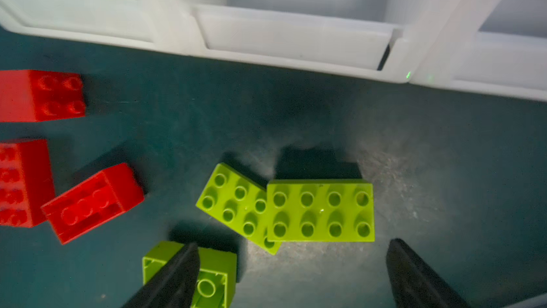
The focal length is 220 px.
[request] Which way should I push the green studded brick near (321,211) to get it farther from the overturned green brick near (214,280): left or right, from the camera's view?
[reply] right
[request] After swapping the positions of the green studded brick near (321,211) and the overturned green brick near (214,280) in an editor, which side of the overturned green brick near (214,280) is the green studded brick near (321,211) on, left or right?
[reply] left
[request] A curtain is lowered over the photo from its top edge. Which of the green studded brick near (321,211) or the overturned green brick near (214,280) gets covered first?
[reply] the green studded brick
